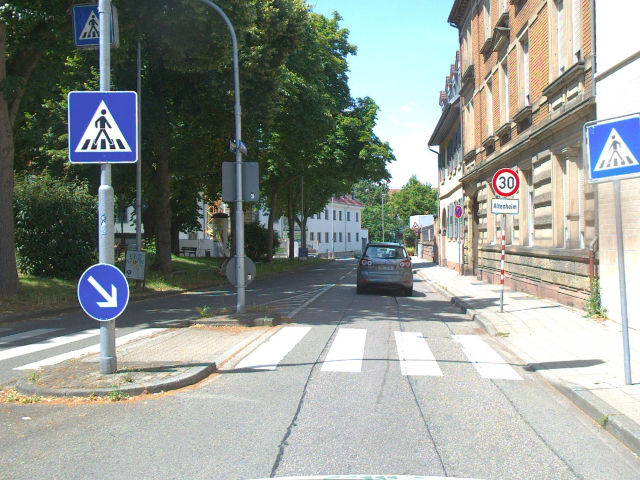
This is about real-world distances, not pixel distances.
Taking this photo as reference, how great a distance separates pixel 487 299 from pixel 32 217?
14134 mm

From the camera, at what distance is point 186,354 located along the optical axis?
363 inches

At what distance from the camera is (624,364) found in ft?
27.2

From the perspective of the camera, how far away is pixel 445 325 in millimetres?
12815

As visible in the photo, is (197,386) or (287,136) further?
(287,136)

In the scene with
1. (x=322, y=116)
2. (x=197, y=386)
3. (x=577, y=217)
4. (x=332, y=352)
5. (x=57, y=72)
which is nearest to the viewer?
(x=197, y=386)

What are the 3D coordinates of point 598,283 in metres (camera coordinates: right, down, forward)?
(5.42, 0.80, 12.43)

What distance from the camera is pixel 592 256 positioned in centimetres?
1261

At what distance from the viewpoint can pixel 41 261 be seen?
20.9m

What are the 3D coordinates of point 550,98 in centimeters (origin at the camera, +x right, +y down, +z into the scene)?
(566, -332, 1571)

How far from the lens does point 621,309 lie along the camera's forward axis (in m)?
11.7

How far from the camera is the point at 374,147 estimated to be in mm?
42222

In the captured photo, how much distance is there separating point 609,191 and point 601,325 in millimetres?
2416

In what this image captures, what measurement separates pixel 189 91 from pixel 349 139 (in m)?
20.3

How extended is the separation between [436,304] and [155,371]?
1128 cm

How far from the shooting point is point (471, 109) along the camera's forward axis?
91.2ft

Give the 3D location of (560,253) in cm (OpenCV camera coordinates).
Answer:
(565, 29, 1499)

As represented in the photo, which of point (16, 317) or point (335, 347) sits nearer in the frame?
point (335, 347)

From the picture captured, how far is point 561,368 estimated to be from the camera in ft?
27.1

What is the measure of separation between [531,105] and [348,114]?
95.9 ft

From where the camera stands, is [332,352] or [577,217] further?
[577,217]

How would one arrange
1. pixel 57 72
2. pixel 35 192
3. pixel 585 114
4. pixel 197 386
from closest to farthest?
pixel 197 386 → pixel 585 114 → pixel 57 72 → pixel 35 192

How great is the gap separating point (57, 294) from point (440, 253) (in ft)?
100
